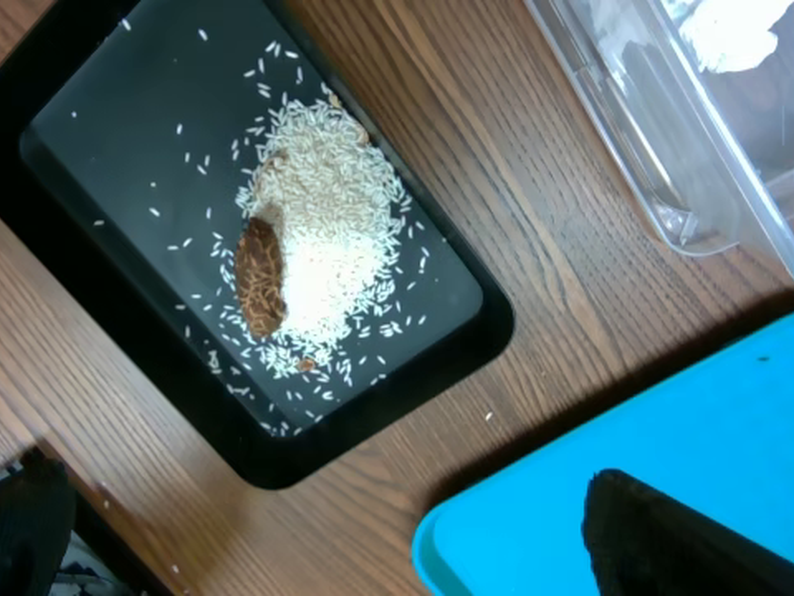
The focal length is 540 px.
Guess the length of the brown food scrap at (x=257, y=270). Answer in cm.

6.7 centimetres

With the gripper opened to 1 centimetre, will the brown food scrap at (x=257, y=270) fit between the fingers?

No

